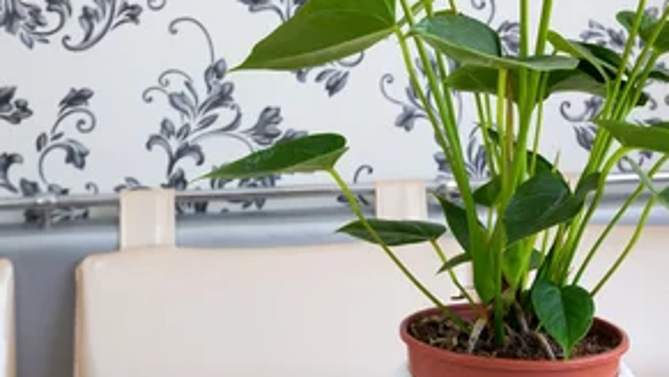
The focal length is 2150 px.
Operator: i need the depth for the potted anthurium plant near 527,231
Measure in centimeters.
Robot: 118.7
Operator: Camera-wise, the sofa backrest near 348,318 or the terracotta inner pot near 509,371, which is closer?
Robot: terracotta inner pot
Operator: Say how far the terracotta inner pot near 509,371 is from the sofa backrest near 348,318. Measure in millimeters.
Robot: 681
